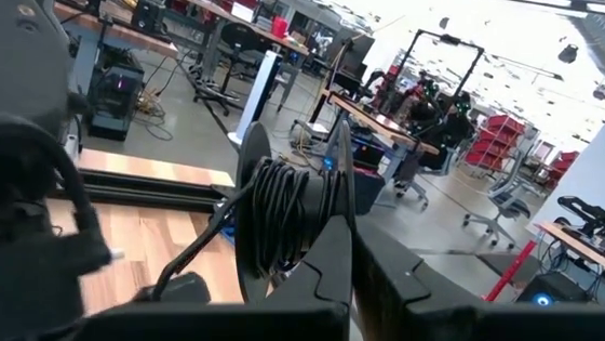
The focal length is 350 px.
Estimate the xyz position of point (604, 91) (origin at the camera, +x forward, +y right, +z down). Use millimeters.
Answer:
(4336, 3922, -1024)

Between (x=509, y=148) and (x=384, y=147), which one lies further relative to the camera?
(x=509, y=148)

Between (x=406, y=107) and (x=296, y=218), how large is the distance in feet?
11.899

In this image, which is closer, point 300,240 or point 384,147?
point 300,240

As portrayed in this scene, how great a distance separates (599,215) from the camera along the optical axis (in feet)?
8.476

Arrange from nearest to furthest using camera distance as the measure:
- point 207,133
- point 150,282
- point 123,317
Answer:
point 123,317
point 150,282
point 207,133

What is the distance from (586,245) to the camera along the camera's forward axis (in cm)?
231.1

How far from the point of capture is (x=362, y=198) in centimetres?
312.1

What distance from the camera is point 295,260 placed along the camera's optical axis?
12.9 cm

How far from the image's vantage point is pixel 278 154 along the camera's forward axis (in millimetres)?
3648

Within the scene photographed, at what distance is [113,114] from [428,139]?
2.815m

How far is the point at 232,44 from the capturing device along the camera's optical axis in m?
4.083

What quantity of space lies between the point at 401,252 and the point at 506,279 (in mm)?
3253

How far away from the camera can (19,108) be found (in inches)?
5.41

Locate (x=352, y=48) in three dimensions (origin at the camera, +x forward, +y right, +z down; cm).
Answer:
(388.3, 56.6, -136.9)

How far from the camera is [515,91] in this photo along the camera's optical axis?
4.778 m

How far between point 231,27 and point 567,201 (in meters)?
3.746

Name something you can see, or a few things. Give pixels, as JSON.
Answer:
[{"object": "cord", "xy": [278, 214]}]
